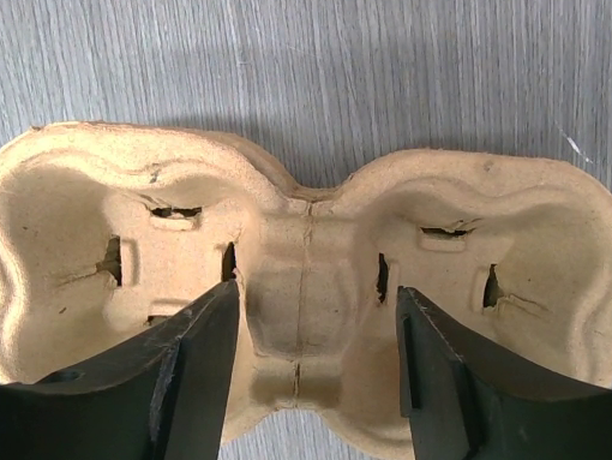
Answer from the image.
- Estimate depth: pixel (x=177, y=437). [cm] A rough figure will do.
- About 9 centimetres
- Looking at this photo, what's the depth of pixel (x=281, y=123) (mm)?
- About 213 millimetres
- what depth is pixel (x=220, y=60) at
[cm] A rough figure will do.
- About 21 centimetres
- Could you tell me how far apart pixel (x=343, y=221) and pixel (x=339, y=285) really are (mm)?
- About 20 millimetres
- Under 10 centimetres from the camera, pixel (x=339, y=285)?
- No
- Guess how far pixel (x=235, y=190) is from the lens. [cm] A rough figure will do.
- About 15 centimetres
